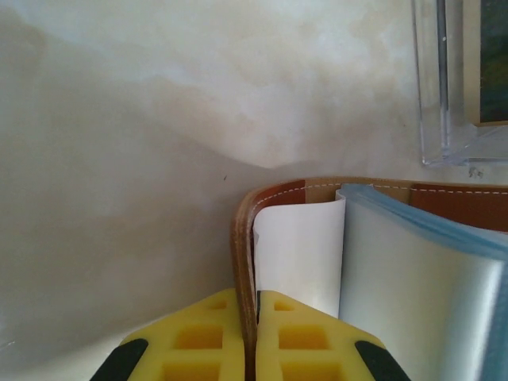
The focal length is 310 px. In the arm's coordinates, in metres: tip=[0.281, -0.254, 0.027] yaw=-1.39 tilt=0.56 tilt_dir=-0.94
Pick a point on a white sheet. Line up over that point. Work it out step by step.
White sheet: pixel (302, 254)
Spot straight below the gripper: (230, 285)
Error right in the picture: about 0.025 m
Error up in the picture: about 0.009 m
Picture right, in the arm's axes = (cos(yaw), sin(yaw)) = (cos(-1.39), sin(-1.39)) = (0.180, -0.984)
Picture up, in the arm's axes = (-sin(yaw), cos(yaw)) = (0.984, 0.180)
Move = error right * picture right + error up * picture up = 0.025 * (0.180, -0.984) + 0.009 * (0.984, 0.180) = (0.013, -0.023) m
Target = tip + move = (0.281, -0.254) + (0.013, -0.023) = (0.294, -0.277) m
Distance to move = sqrt(0.013^2 + (-0.023)^2) = 0.026 m
Lined up already (within 0.02 m)? 0.026 >= 0.02, so no
